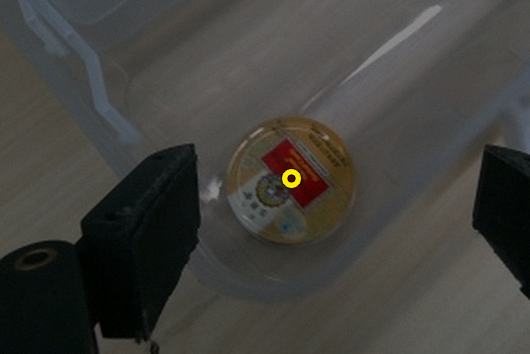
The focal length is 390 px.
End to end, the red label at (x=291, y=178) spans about 3 centimetres.
